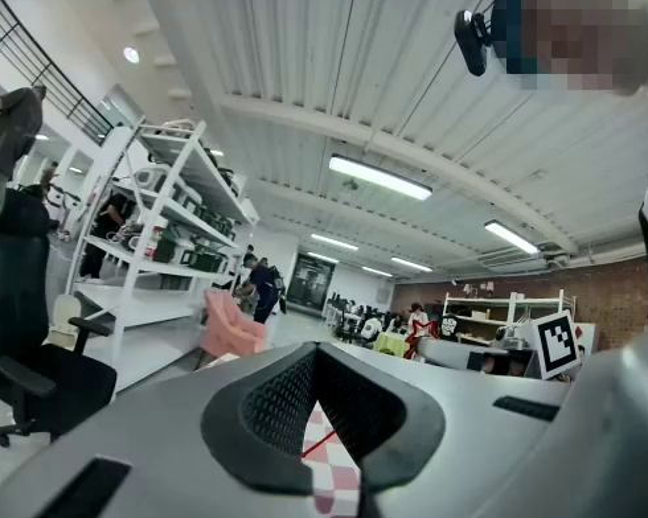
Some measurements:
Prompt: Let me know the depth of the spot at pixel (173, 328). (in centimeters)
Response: 214cm.

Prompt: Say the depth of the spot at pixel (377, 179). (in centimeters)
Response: About 208cm from the camera.

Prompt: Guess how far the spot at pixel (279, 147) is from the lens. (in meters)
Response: It's about 2.56m away.

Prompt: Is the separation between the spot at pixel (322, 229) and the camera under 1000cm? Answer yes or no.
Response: yes

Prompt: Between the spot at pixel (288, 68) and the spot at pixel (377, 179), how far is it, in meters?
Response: My estimate is 1.44m.

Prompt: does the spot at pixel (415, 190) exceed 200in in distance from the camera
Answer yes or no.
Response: no

